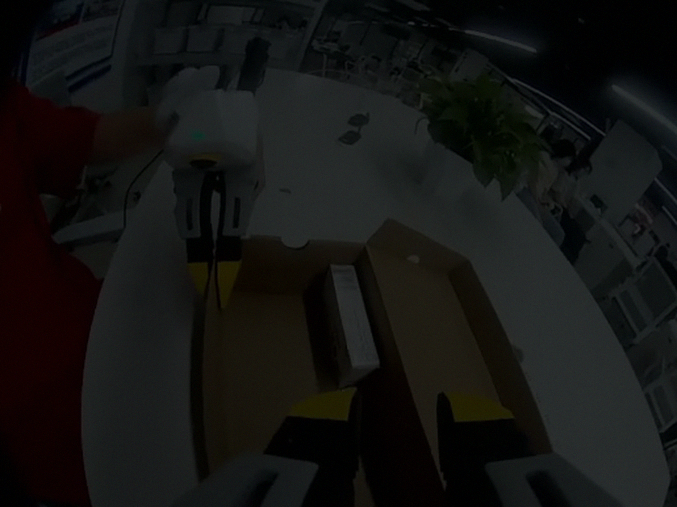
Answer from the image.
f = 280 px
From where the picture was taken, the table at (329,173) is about 57.9 cm away.
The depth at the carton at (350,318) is 25.9 cm.
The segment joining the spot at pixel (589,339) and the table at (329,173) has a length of 77.7 cm.
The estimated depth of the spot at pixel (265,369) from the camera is 26.0 cm.
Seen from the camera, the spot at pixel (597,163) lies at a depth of 300.0 cm.
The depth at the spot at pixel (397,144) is 88.2 cm.
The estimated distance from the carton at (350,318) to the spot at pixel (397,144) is 78.4 cm.
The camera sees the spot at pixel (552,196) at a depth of 206.0 cm.
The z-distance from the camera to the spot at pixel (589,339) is 46.9 cm.
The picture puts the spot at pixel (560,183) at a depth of 199.5 cm.
